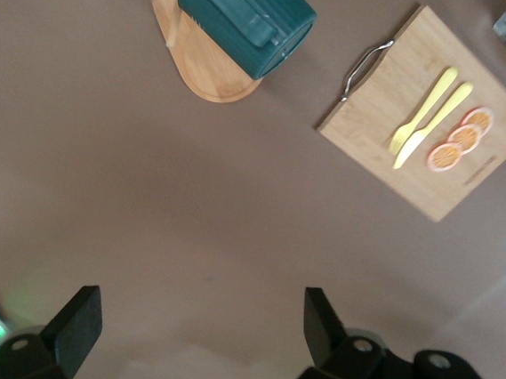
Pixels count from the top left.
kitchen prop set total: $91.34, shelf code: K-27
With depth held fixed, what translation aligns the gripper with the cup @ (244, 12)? Right: 1.0 inches, up: 6.9 inches.
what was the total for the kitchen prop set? $91.34
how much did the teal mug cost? can't tell what the mug cost just from the photo.
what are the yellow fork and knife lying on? a wooden board with a metal handle
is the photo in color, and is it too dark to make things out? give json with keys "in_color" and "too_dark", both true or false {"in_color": true, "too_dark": false}
